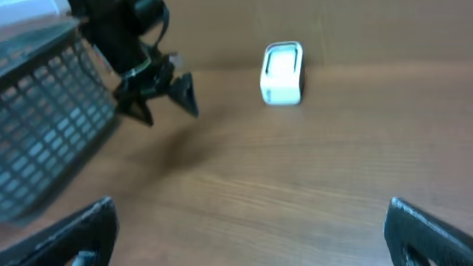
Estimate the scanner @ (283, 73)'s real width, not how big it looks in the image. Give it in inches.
3.8 inches or so.
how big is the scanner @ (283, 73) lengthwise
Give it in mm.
About 154 millimeters.
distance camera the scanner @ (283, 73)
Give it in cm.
Around 61.8 centimeters.
